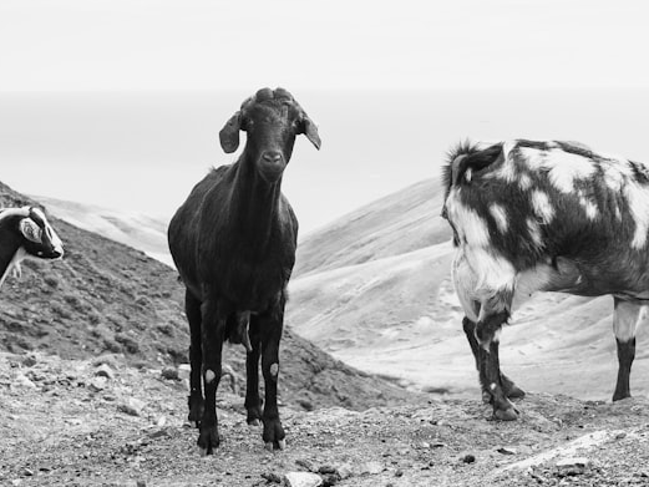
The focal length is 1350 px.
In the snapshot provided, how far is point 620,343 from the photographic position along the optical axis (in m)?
14.9

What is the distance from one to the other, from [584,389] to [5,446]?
3022cm

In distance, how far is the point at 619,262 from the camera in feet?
44.3

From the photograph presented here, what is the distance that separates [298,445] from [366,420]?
3.62 feet

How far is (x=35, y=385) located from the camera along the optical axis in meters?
17.3

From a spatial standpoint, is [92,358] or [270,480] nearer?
[270,480]

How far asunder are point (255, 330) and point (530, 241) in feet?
9.04

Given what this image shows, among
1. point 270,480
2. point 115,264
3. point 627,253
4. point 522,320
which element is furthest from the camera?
point 522,320

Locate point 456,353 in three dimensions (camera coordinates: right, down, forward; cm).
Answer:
(517, 429, 5285)

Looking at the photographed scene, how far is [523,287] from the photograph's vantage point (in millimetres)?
13239

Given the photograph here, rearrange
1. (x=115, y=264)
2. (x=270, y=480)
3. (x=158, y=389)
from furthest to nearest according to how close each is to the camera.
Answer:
(x=115, y=264), (x=158, y=389), (x=270, y=480)

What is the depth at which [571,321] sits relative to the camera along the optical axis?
175ft

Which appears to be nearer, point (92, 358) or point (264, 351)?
point (264, 351)

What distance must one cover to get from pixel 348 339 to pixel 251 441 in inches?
1905

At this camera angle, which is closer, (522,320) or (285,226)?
(285,226)

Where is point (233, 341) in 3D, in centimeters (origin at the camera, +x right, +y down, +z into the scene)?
(-84, 91, 1240)

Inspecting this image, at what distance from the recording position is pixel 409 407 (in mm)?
13687

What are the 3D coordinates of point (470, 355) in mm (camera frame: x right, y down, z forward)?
(5511, 4240, 51069)

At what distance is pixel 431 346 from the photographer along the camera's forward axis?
183ft

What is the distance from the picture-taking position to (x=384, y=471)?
34.8 ft

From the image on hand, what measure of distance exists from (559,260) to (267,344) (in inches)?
123

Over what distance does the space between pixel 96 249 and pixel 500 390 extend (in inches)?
665

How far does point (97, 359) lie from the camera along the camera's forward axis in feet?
63.5
